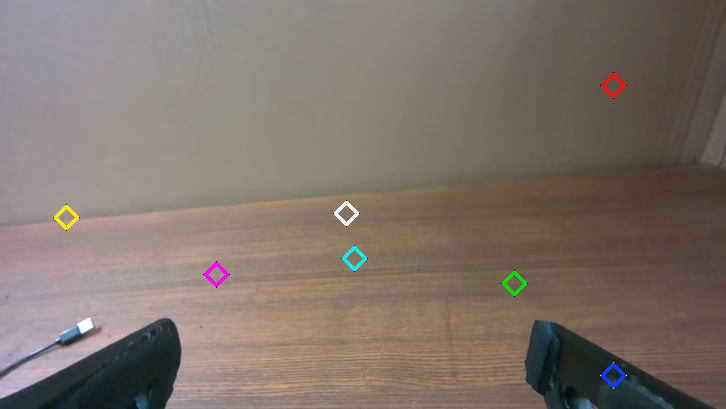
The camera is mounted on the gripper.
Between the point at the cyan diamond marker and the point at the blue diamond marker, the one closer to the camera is the point at the blue diamond marker.
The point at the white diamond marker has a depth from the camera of 57.1 centimetres.
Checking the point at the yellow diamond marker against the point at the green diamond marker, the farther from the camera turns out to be the point at the yellow diamond marker.
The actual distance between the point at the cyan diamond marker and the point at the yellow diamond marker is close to 58.8 centimetres.
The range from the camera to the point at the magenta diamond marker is 46.0 centimetres.
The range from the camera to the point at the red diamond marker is 55.9 centimetres.
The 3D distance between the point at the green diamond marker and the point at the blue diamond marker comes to 34.2 centimetres.
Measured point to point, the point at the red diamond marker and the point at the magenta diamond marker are 63.7 centimetres apart.
